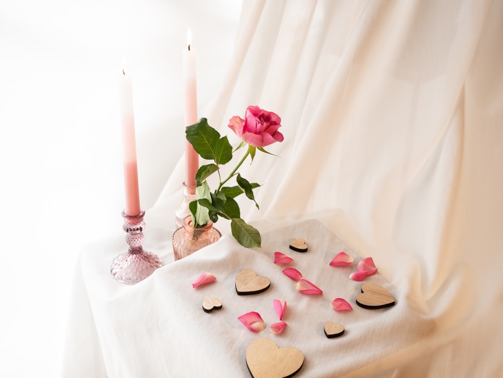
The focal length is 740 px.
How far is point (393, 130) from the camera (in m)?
1.161
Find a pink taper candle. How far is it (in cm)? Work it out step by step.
Location: (190, 108)
Endpoints: (189, 28), (192, 193)
Size in the image = √((192 − 189)² + (193 − 28)²) = 165 px
Actual size ≈ 24.7 cm
Depth = focal length × actual size / size in the image = 740 × 24.7 / 165 = 110.8 cm
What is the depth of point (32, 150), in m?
1.381
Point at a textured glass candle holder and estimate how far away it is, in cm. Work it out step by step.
Location: (135, 254)
Endpoints: (133, 283), (136, 215)
Size in the image = √((136 − 133)² + (283 − 215)²) = 68 px
Actual size ≈ 10.7 cm
Depth = focal length × actual size / size in the image = 740 × 10.7 / 68 = 116.4 cm
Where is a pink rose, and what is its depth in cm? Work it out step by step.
Location: (257, 127)
Endpoints: (229, 121), (282, 134)
Size in the image = √((282 − 229)² + (134 − 121)²) = 55 px
Actual size ≈ 7.6 cm
Depth = focal length × actual size / size in the image = 740 × 7.6 / 55 = 102.3 cm
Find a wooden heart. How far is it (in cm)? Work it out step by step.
Location: (374, 297)
Endpoints: (357, 295), (394, 300)
Size in the image = √((394 − 357)² + (300 − 295)²) = 37 px
Actual size ≈ 5.1 cm
Depth = focal length × actual size / size in the image = 740 × 5.1 / 37 = 102.0 cm
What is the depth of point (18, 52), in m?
1.301
